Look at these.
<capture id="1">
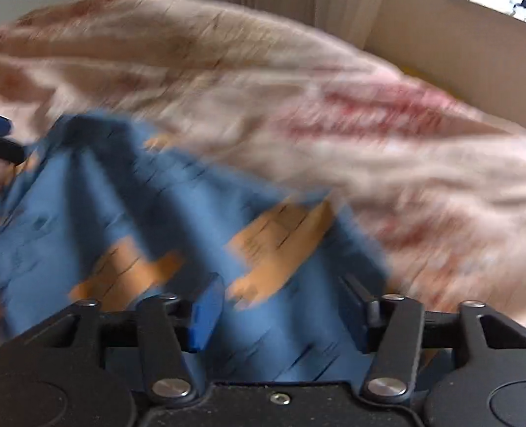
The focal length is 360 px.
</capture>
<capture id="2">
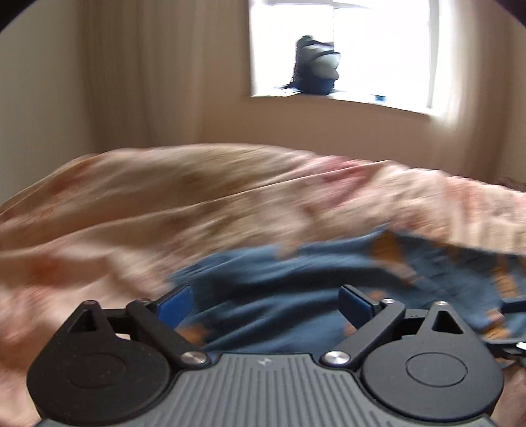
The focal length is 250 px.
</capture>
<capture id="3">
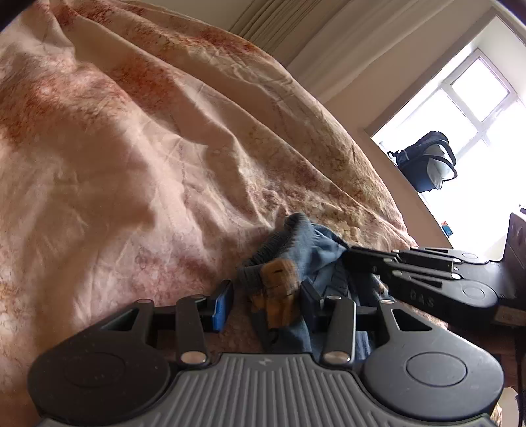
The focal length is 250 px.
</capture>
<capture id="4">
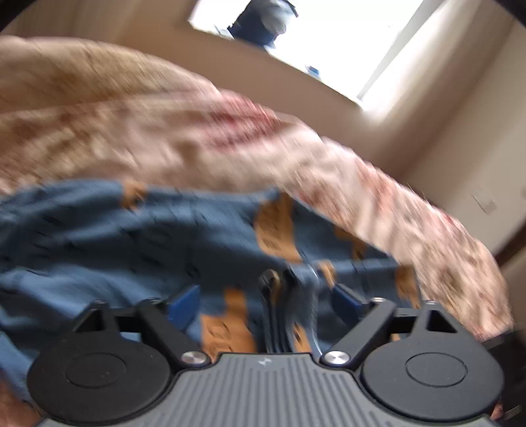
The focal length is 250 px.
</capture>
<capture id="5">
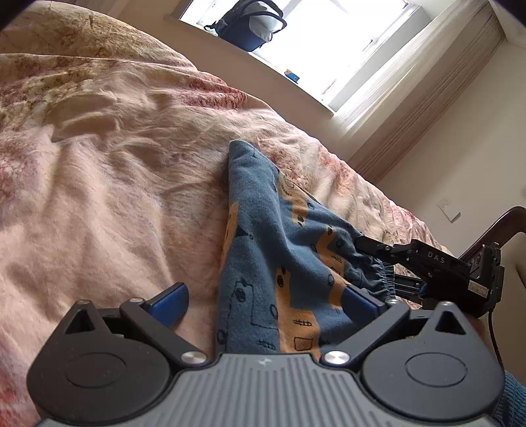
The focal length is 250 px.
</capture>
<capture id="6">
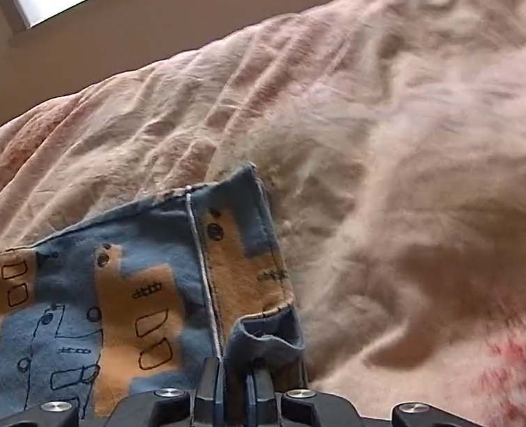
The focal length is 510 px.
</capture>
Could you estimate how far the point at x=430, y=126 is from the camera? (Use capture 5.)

around 146.6 cm

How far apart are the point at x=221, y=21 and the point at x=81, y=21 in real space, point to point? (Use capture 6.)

around 47.0 cm

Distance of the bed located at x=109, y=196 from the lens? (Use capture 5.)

around 14.2 cm

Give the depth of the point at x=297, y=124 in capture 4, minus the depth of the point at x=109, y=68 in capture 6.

-127.8 cm

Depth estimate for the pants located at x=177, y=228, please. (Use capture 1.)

around 21.5 cm

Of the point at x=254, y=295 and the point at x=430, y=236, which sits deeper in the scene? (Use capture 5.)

the point at x=430, y=236

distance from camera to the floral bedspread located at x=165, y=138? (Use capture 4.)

around 21.7 cm

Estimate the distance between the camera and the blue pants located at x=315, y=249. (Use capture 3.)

around 17.5 cm

